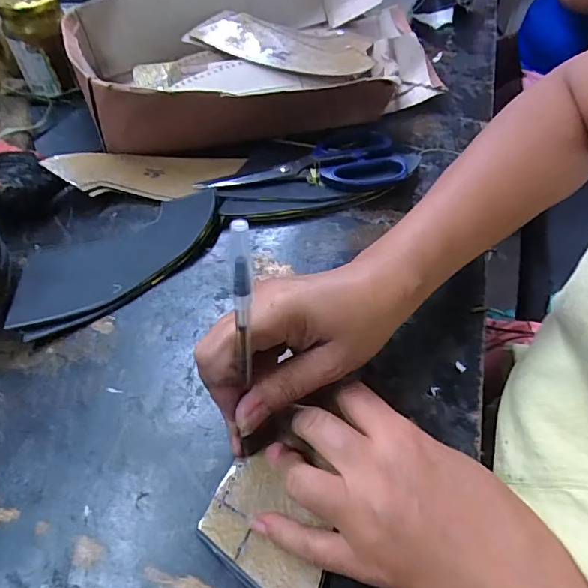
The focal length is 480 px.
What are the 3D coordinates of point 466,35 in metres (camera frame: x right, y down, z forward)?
(0.240, -0.360, 0.647)

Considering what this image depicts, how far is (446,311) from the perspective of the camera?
13.86 inches

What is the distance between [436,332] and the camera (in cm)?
34.4

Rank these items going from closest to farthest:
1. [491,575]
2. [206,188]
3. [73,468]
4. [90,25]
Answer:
[491,575], [73,468], [206,188], [90,25]

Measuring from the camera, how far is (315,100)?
438mm

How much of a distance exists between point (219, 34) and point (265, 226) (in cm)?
24.0

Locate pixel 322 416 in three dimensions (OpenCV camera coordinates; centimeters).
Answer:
(1.6, 6.5, 25.6)

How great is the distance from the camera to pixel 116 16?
49.8 cm

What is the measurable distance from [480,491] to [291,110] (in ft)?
1.181

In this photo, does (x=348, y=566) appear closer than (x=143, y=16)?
Yes

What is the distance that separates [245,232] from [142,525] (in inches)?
9.05

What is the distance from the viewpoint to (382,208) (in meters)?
0.429

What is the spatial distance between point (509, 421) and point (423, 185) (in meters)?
0.232

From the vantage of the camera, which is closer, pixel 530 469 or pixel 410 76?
pixel 530 469

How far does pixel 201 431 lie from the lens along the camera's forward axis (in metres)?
0.303

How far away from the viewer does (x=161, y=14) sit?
520 mm

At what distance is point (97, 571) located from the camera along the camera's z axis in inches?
10.21

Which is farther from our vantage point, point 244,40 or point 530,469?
point 244,40

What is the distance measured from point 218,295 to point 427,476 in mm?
207

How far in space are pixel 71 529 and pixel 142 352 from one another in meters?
0.114

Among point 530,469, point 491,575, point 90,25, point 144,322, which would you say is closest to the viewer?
point 491,575

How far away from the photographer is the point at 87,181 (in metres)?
0.422

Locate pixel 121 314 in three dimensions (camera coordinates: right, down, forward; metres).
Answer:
(-0.128, 0.015, 0.361)
